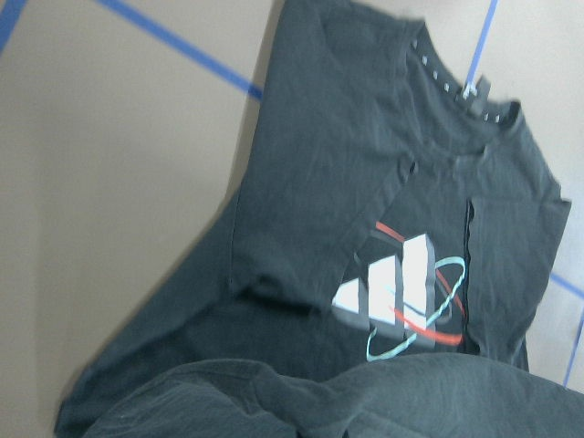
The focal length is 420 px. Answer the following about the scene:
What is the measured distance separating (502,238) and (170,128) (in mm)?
418

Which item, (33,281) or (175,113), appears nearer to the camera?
(33,281)

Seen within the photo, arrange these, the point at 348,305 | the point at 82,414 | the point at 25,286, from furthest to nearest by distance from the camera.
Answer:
the point at 348,305 > the point at 82,414 > the point at 25,286

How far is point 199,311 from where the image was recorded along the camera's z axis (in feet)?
1.107

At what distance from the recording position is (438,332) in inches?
19.06

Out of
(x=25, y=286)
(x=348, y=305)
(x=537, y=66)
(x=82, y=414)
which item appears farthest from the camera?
(x=537, y=66)

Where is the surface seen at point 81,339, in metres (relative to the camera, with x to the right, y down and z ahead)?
(-0.149, 0.084, 0.300)

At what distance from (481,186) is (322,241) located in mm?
233

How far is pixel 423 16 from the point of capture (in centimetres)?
44.2

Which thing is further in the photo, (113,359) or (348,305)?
(348,305)

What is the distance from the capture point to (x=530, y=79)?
1.771 ft

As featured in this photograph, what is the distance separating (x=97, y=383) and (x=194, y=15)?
0.928 feet

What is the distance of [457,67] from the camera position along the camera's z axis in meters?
0.472

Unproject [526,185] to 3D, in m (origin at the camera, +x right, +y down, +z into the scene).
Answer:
(0.300, -0.046, 0.542)

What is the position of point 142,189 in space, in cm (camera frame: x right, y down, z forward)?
(-11.0, -2.4, 31.3)

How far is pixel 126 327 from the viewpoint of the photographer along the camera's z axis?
31.1 centimetres

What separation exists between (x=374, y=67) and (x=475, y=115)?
15.5cm

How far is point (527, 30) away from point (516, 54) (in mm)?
37

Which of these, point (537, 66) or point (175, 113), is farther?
point (537, 66)

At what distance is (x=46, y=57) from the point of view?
0.907 feet

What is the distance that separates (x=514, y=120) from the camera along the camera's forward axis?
0.514 m

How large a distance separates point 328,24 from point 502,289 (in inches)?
15.09

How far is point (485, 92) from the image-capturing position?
49.4 cm
